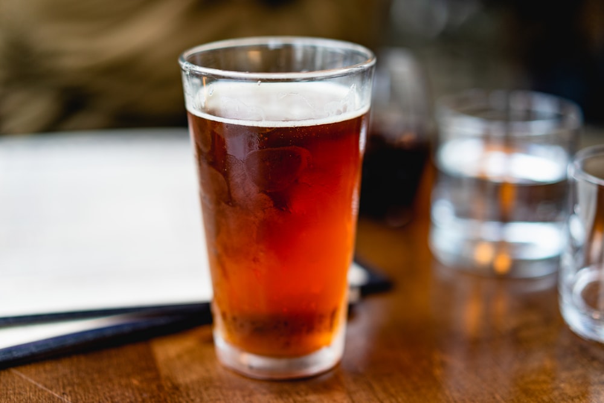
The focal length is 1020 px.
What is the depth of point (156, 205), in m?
0.636
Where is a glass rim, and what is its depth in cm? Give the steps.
Position in the image: (274, 45)
Edge pixels: (178, 59), (374, 55)
Apparent size = √((374 - 178)² + (59 - 55)²) = 196 px
Physical size ≈ 9.0 cm
Depth = focal length × physical size / apparent size = 1020 × 9.0 / 196 = 46.8 cm
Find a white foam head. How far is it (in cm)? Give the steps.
Position in the image: (277, 103)
Edge pixels: (188, 101), (368, 105)
Apparent size = √((368 - 188)² + (105 - 101)²) = 180 px
Physical size ≈ 7.8 cm
Depth = focal length × physical size / apparent size = 1020 × 7.8 / 180 = 44.2 cm
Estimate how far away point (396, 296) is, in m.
0.556
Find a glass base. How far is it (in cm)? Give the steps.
Position in the image: (279, 363)
Edge pixels: (220, 361), (340, 358)
Apparent size = √((340 - 220)² + (361 - 358)²) = 120 px
Physical size ≈ 5.7 cm
Depth = focal length × physical size / apparent size = 1020 × 5.7 / 120 = 48.5 cm
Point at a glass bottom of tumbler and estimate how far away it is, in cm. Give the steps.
Position in the image: (499, 251)
Edge pixels: (430, 248), (560, 252)
Apparent size = √((560 - 430)² + (252 - 248)²) = 130 px
Physical size ≈ 7.4 cm
Depth = focal length × physical size / apparent size = 1020 × 7.4 / 130 = 58.1 cm
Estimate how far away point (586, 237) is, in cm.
51.1
